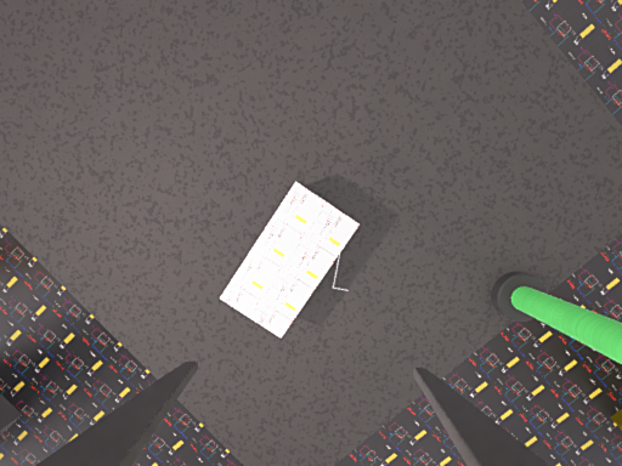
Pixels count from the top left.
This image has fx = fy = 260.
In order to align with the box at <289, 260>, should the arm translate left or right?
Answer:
left
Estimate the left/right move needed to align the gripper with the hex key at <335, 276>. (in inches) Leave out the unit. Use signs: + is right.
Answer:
1.9
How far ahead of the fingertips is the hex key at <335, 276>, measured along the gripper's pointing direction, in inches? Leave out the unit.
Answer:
15.0
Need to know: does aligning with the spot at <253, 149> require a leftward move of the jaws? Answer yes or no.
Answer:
yes
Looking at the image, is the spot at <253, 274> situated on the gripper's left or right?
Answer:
left
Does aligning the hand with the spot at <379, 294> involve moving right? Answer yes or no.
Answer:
yes
